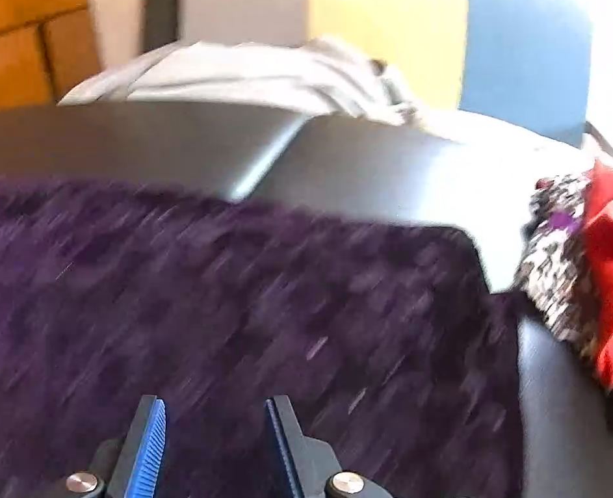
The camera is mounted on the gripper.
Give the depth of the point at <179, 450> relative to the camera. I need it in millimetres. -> 158 mm.
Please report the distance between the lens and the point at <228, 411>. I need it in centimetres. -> Estimated at 17.7 cm.
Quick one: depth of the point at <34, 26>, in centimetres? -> Approximately 96.8 cm.
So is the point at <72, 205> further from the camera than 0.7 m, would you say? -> no
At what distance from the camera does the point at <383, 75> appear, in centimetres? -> That's 84.4 cm.
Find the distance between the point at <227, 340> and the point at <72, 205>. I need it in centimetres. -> Just about 19.3 cm.
